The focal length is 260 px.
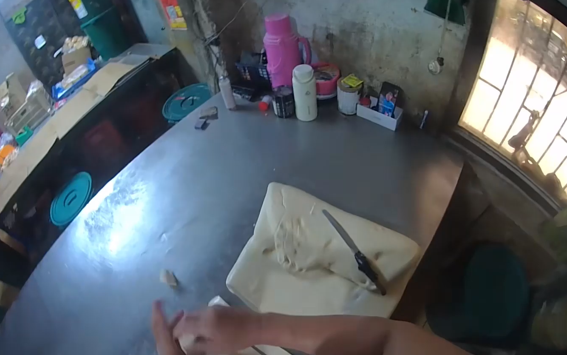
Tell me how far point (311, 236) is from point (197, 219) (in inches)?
15.48

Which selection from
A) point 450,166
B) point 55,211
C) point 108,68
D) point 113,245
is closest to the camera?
point 113,245

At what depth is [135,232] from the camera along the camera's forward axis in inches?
32.50

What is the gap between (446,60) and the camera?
0.695 meters

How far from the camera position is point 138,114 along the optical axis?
202.5cm

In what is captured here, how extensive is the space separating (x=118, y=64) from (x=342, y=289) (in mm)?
2380

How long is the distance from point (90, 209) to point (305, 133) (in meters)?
0.993

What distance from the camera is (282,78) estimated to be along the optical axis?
1090 mm

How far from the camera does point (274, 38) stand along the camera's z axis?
36.83 inches

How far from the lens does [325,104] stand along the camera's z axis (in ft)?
3.611

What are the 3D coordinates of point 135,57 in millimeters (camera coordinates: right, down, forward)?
(-1299, -1131, 1909)

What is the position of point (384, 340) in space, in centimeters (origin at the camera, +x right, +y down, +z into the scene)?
(16.1, 24.2, 32.2)

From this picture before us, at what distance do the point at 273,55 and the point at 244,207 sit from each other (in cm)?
64.5

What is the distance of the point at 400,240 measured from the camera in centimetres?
66.3

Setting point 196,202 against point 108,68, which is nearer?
point 196,202

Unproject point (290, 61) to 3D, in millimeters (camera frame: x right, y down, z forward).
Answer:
(35, -507, 1062)

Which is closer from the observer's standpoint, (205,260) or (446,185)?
(205,260)

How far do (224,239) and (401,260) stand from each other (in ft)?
1.744

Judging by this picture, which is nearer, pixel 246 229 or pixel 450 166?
pixel 246 229

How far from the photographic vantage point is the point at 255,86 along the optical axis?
1254 millimetres

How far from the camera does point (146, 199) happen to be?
91.6cm

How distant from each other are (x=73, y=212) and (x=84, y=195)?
0.144 metres

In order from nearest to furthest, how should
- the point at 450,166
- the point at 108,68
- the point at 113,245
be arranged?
the point at 113,245
the point at 450,166
the point at 108,68
